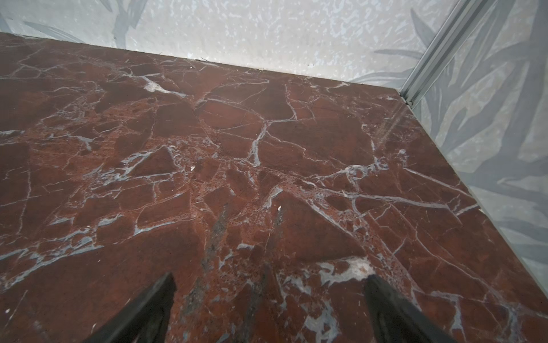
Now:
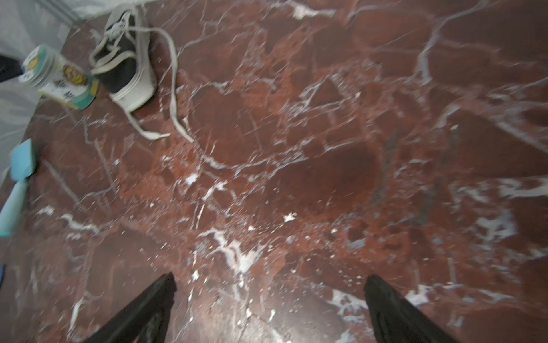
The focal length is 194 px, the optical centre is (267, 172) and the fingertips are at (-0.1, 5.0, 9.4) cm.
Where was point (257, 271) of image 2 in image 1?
out of view
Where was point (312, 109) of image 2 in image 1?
[133, 178]
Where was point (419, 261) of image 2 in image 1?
out of view
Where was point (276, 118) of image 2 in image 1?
[74, 185]
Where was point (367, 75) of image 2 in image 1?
[205, 151]
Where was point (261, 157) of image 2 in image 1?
[11, 247]
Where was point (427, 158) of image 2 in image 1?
[255, 241]
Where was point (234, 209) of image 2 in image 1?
out of view
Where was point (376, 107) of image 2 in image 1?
[209, 183]
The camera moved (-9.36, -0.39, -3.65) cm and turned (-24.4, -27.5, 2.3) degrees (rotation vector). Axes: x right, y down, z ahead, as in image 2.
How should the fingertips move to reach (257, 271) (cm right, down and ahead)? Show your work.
Same point in image 1: out of view, so can't triangulate
Depth by eye ≈ 22.9 cm
Right of the camera ≈ -1.1 cm
Down from the camera ≈ 11.0 cm
Offset = (right, down, depth) - fingertips = (-1.1, 11.0, 22.9) - (-0.1, 5.0, 9.4) = (-1.0, 6.0, 13.5) cm
Would closing now pinch that exact spot? no
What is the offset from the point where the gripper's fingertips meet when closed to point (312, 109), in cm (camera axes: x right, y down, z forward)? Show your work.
Same point in image 1: (133, 178)
Lens distortion: small
Without the rotation = (133, 178) rotated by (24.4, 27.5, -2.3) degrees = (238, 100)
Parallax in x = 238 - 312 = -74 px
Pixels from centre = 238 - 267 = -29 px
Depth = (focal length * move right - pixels from centre * move ahead) / parallax = (194 * (-9.36) - (-29) * (-3.65)) / (-74) = (-1815.84 - 105.85) / (-74) = -1921.69 / (-74) = 26.0 cm
Right of the camera ≈ 6.1 cm
Down from the camera ≈ -8.0 cm
Offset = (right, down, depth) - fingertips = (6.1, -8.0, 26.0) - (-0.1, 5.0, 9.4) = (6.2, -13.0, 16.6) cm
Would closing now pinch that exact spot? no
